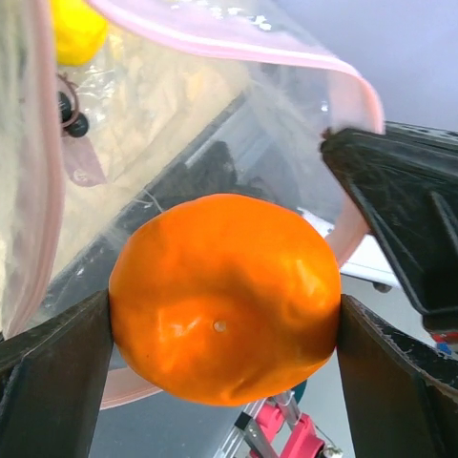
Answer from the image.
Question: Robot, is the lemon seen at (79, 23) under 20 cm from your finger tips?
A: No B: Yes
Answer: A

